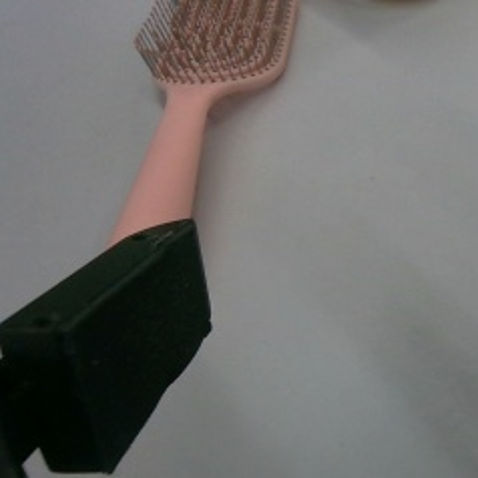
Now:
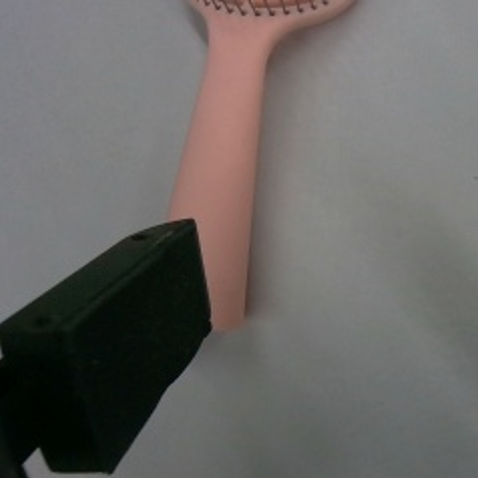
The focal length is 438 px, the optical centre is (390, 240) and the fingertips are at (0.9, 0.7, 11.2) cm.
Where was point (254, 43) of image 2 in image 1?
[198, 97]
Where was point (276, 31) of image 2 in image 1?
[215, 90]
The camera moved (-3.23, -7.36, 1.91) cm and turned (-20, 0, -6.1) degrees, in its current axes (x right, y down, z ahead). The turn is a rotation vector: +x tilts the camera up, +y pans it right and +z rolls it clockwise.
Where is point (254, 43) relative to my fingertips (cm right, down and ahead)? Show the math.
In image 1: (198, 97)
Lens distortion: small
Corrected for the turn = (198, 97) rotated by (20, 0, 6.1) degrees = (185, -130)
Parallax in y = -130 - 43 = -173 px
Pixels from centre = -130 - 240 = -370 px
Depth = (focal length × move down - pixels from centre × move ahead) / parallax = (438 × (-7.36) - (-370) × 1.91) / (-173) = (-3223.68 - (-706.7)) / (-173) = -2516.98 / (-173) = 14.5 cm
Right of the camera = (x - centre x) × depth / focal length = (254 - 390) × 14.5 / 438 = -4.5 cm
Down from the camera = (y - centre y) × depth / focal length = (43 - 240) × 14.5 / 438 = -6.5 cm
Offset = (right, down, depth) - fingertips = (-4.5, -6.5, 14.5) - (0.9, 0.7, 11.2) = (-5.4, -7.2, 3.3) cm
Between the fingers? no
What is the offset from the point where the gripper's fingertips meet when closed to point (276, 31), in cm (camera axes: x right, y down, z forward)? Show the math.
In image 1: (215, 90)
Lens distortion: small
Corrected for the turn = (215, 90) rotated by (20, 0, 6.1) degrees = (206, -138)
Parallax in y = -138 - 31 = -169 px
Pixels from centre = -138 - 240 = -378 px
Depth = (focal length × move down - pixels from centre × move ahead) / parallax = (438 × (-7.36) - (-378) × 1.91) / (-169) = (-3223.68 - (-721.98)) / (-169) = -2501.7 / (-169) = 14.8 cm
Right of the camera = (x - centre x) × depth / focal length = (276 - 390) × 14.8 / 438 = -3.9 cm
Down from the camera = (y - centre y) × depth / focal length = (31 - 240) × 14.8 / 438 = -7.1 cm
Offset = (right, down, depth) - fingertips = (-3.9, -7.1, 14.8) - (0.9, 0.7, 11.2) = (-4.8, -7.8, 3.6) cm
Between the fingers? no
